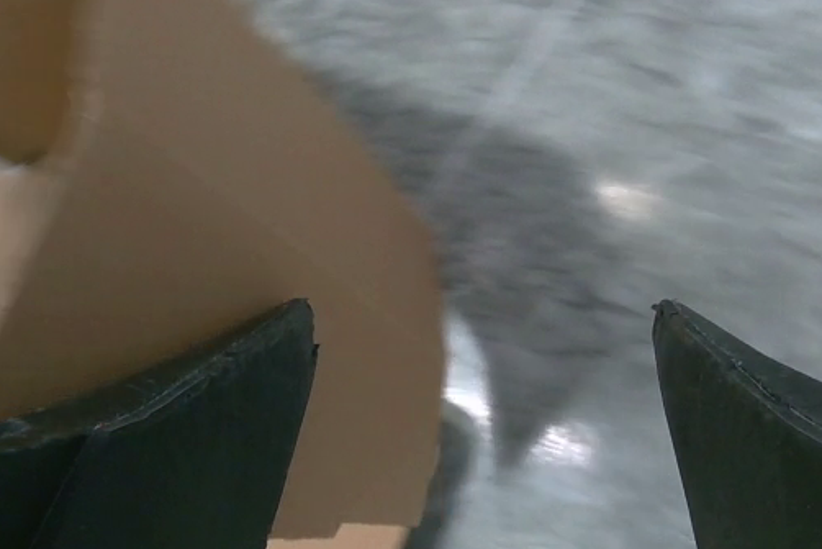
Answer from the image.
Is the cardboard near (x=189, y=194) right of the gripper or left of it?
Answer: left
